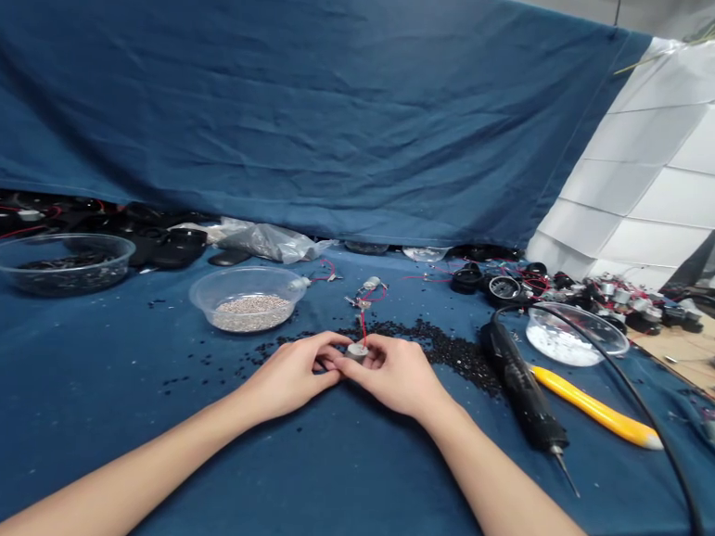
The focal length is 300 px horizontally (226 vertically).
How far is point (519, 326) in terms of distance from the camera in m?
0.494

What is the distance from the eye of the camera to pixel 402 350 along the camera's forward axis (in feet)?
1.053

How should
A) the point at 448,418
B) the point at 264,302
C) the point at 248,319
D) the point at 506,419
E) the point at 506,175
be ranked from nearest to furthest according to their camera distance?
the point at 448,418 → the point at 506,419 → the point at 248,319 → the point at 264,302 → the point at 506,175

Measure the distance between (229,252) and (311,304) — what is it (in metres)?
0.254

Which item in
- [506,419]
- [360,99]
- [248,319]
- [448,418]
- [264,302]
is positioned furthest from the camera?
[360,99]

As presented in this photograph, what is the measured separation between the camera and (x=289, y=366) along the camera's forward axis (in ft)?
1.012

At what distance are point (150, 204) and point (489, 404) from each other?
30.39 inches

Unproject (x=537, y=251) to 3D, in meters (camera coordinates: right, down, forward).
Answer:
(0.508, -0.060, 0.776)

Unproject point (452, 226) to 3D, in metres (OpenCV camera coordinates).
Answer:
(0.223, -0.129, 0.657)

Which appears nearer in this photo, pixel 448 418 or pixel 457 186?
pixel 448 418

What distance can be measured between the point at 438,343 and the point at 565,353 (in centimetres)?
19.7

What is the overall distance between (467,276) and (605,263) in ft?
1.001

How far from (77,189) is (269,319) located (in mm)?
552

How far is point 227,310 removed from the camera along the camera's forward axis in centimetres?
45.3

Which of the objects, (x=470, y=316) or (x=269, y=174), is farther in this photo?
(x=269, y=174)

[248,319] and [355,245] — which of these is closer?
[248,319]

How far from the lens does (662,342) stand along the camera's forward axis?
1.584ft

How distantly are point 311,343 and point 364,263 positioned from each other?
36.4cm

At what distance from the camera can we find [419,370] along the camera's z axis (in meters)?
0.307

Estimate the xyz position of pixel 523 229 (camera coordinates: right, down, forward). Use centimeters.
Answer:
(42.3, -12.9, 69.8)

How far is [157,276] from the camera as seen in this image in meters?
0.518

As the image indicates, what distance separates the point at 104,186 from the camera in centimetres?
64.5

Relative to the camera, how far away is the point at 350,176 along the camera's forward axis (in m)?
0.628
